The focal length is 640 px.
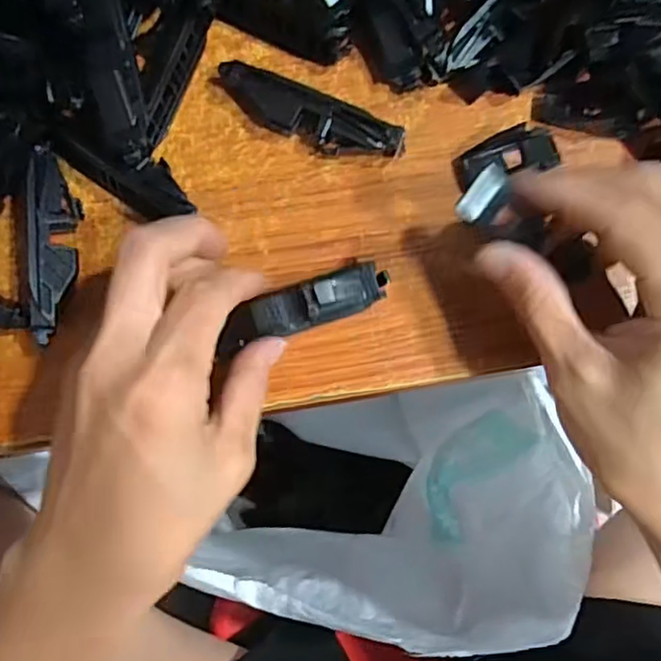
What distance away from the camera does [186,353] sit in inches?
7.51

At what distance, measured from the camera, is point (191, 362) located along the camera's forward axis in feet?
0.63

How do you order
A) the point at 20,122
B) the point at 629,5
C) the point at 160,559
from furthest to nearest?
the point at 629,5
the point at 20,122
the point at 160,559

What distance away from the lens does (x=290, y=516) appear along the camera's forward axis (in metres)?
0.77

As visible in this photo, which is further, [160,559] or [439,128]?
[439,128]

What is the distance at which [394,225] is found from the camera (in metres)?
0.27

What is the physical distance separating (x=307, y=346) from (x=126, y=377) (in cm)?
9.0

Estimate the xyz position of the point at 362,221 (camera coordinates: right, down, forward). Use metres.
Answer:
(0.013, -0.045, 0.269)

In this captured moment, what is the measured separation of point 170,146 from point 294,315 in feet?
0.30

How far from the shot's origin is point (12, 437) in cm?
24.3

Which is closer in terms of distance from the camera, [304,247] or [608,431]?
[608,431]

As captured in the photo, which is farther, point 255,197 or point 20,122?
point 255,197

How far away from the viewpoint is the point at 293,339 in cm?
25.8

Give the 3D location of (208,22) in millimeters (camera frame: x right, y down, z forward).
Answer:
(-52, -132, 276)

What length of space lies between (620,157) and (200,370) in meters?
0.20

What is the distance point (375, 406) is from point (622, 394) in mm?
489

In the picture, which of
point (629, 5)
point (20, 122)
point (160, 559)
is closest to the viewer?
point (160, 559)

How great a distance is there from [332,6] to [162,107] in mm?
85

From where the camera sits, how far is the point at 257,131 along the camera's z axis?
274mm

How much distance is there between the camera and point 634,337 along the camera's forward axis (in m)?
0.21

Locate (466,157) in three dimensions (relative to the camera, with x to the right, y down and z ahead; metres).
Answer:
(0.057, -0.073, 0.275)

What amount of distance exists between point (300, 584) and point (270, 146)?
0.878 feet

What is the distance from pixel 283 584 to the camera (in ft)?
1.29
